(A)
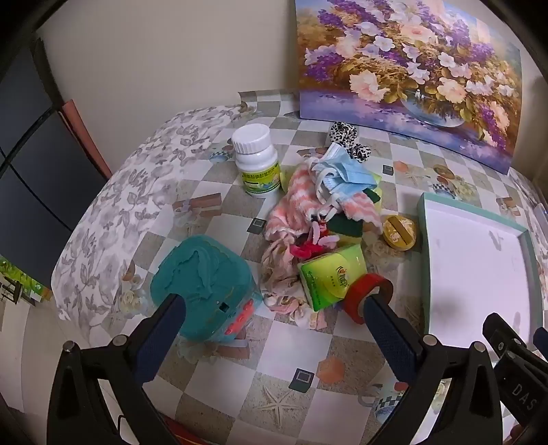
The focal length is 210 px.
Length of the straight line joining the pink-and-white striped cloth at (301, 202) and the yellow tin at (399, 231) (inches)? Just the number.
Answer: 5.2
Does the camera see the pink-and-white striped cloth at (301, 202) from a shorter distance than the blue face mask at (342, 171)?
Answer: Nope.
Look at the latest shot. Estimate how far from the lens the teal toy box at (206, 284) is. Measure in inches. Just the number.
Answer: 6.1
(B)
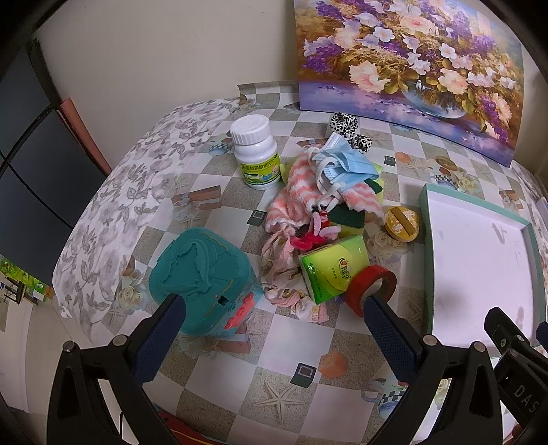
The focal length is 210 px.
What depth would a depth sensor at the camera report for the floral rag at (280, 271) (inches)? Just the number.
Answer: 8.1
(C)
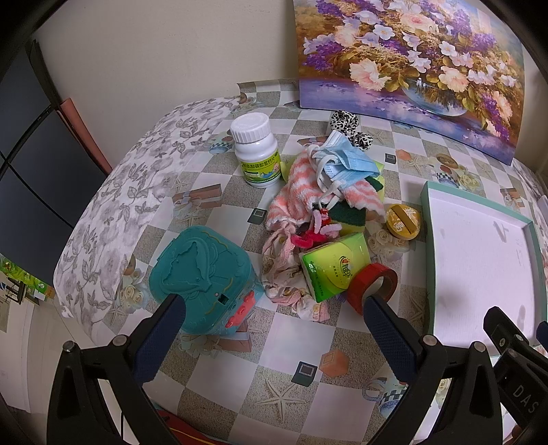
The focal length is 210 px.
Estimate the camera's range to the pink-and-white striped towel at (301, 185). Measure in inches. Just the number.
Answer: 9.0
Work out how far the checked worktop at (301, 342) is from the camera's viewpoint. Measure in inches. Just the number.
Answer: 7.7
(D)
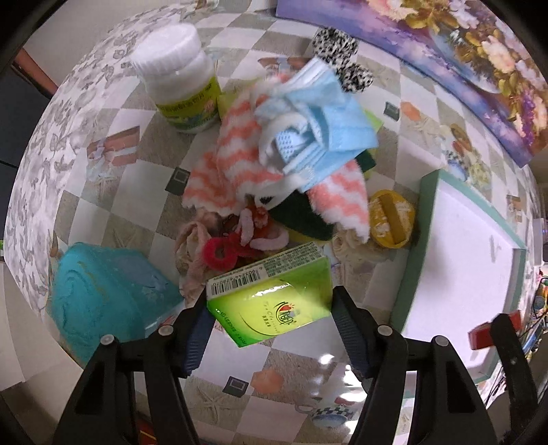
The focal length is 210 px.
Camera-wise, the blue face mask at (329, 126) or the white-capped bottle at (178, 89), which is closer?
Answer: blue face mask
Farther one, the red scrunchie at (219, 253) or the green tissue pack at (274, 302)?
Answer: red scrunchie
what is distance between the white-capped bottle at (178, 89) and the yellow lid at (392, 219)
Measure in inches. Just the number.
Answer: 7.8
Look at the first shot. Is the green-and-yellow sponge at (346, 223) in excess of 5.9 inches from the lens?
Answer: Yep.
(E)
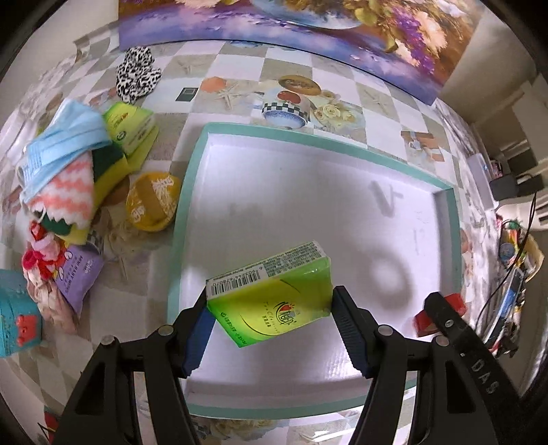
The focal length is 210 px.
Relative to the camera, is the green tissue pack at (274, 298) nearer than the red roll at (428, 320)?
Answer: Yep.
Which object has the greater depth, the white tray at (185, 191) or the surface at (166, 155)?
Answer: surface at (166, 155)
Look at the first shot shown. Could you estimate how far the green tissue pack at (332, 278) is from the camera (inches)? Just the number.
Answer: 7.3
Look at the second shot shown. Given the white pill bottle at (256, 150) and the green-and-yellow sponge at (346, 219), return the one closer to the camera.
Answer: green-and-yellow sponge
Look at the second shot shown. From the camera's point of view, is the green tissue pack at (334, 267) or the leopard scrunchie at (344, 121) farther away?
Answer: leopard scrunchie
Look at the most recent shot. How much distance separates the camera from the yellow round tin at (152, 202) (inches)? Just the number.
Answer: 5.7
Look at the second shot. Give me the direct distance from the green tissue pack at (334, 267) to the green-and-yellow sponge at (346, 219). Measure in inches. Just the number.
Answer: 2.2
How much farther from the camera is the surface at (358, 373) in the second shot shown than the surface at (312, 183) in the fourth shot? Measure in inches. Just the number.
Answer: 2.7
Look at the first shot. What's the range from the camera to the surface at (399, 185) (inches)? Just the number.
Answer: 11.6
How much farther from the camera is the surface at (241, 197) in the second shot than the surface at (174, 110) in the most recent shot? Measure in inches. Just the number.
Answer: 5.2
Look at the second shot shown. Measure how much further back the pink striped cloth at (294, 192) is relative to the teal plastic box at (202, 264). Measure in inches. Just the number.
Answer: 2.8
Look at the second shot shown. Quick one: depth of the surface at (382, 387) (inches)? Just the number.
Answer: 6.0
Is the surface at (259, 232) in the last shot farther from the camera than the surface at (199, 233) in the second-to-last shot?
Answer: Yep.
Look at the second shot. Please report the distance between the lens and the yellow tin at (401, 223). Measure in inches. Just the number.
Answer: 8.9
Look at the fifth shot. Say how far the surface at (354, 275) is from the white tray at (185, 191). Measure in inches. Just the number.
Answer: 6.2
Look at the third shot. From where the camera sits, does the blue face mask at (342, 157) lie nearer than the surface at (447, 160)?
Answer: Yep.
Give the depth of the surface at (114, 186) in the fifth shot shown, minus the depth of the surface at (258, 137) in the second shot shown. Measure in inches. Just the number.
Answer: -3.1
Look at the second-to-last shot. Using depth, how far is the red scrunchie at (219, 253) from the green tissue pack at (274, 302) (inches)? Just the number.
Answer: 1.9
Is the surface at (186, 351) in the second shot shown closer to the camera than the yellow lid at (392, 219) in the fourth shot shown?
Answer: Nope.
